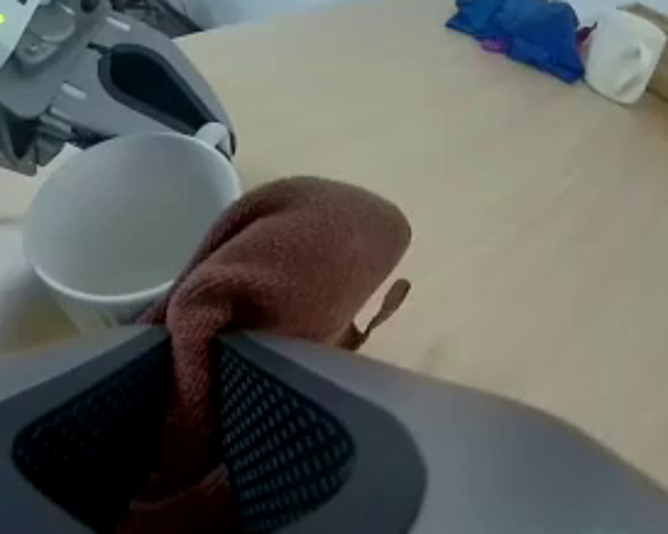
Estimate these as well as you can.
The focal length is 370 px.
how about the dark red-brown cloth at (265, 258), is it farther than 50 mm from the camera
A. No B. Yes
B.
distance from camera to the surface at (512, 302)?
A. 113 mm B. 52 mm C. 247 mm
C.
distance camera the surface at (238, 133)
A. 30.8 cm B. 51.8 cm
A.
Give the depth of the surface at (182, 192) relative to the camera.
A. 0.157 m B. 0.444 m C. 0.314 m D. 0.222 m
A.
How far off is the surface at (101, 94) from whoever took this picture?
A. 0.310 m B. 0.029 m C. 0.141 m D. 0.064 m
C.
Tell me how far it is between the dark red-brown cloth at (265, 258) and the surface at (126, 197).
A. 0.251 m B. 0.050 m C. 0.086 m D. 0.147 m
C.
